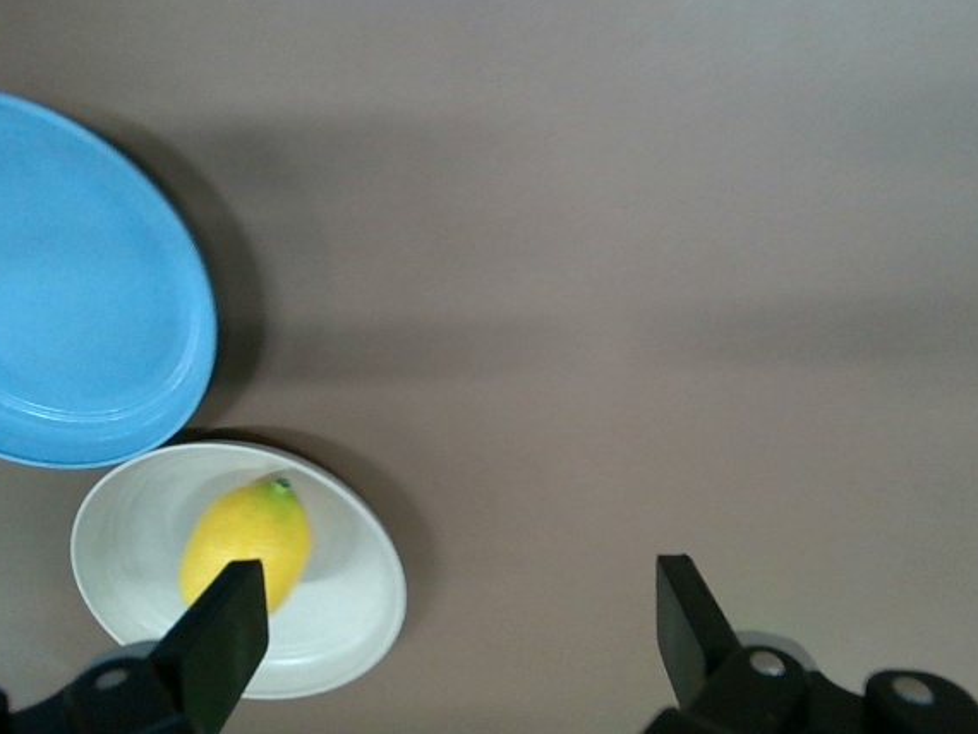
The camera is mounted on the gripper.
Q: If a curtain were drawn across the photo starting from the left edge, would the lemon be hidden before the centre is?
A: yes
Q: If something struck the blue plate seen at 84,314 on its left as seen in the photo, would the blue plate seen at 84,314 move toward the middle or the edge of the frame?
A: the middle
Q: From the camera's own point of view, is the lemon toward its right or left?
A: left
